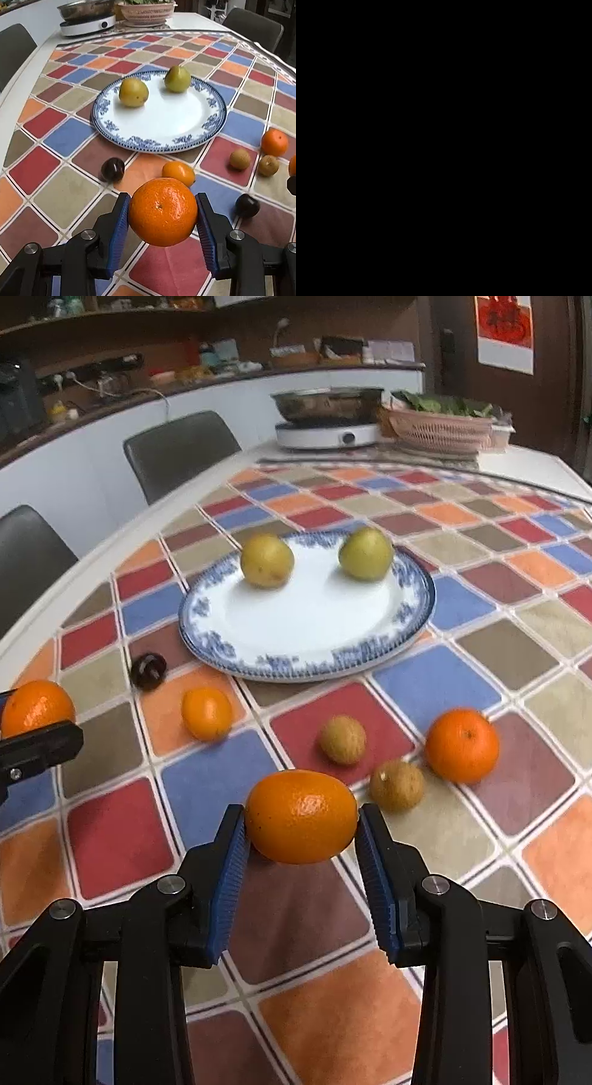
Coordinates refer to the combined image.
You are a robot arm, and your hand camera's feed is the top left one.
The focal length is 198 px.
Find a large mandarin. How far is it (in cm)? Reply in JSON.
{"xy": [163, 219], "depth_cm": 9.1}
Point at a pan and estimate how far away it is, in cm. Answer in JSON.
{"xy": [88, 8], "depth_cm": 58.1}
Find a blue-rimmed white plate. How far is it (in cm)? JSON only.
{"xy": [164, 122], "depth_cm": 29.7}
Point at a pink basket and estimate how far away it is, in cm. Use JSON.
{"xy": [147, 11], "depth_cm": 63.2}
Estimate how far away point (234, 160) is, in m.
0.234
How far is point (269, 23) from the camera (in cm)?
62.9
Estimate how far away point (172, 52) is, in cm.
50.7
